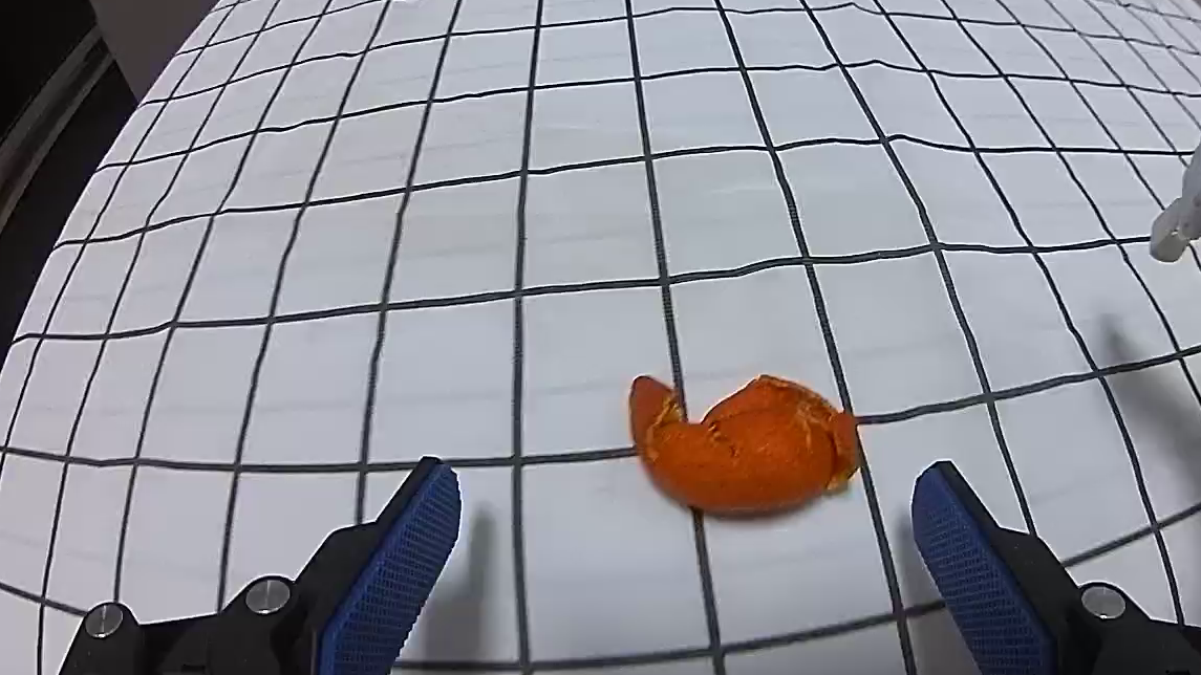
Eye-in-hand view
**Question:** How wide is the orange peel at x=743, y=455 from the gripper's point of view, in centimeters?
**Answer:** 2.7 cm

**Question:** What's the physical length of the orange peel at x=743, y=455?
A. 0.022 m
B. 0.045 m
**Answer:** B

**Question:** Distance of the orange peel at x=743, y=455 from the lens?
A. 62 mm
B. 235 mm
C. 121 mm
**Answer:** C

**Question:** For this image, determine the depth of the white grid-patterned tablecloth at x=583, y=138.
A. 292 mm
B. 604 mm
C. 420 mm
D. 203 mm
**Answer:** D

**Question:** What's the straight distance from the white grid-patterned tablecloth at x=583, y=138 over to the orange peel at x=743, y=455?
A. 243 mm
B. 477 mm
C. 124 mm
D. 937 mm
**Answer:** C

